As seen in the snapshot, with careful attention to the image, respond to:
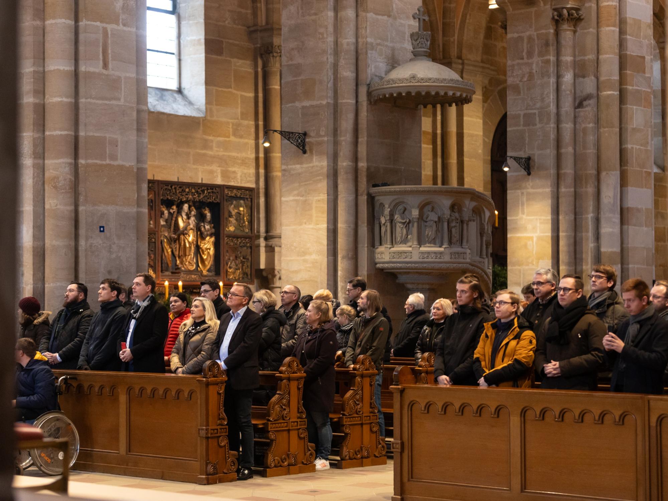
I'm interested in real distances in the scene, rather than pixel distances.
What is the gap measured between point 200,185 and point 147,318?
54.2 feet

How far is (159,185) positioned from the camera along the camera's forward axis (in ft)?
99.8

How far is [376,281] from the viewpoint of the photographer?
78.1 ft

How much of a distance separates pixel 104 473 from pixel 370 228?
919cm

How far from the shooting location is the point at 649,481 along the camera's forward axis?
35.7 ft

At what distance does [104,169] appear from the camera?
19.5m

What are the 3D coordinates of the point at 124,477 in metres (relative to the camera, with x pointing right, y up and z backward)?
(-1.73, -1.88, -14.88)

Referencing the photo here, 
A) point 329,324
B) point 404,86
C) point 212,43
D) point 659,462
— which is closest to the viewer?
point 659,462

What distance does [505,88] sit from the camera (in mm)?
39035

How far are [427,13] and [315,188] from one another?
12902mm

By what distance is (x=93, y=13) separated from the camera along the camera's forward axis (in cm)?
1938

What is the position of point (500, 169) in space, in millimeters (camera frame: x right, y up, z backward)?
(3621, 1765, -39321)

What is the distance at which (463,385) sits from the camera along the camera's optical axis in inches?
500

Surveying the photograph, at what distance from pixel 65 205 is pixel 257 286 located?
13688 mm

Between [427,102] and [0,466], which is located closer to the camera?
[0,466]

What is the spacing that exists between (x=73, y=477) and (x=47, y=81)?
617cm

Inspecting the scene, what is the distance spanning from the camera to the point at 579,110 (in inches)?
1148

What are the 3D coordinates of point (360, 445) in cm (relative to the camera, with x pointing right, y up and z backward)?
(24, -174, -1607)

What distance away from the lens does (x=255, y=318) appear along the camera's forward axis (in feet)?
47.1

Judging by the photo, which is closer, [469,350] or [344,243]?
[469,350]

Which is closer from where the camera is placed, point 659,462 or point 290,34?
point 659,462

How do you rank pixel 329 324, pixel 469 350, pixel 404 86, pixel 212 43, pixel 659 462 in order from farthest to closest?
pixel 212 43 → pixel 404 86 → pixel 329 324 → pixel 469 350 → pixel 659 462

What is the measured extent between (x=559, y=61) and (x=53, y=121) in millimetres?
12023
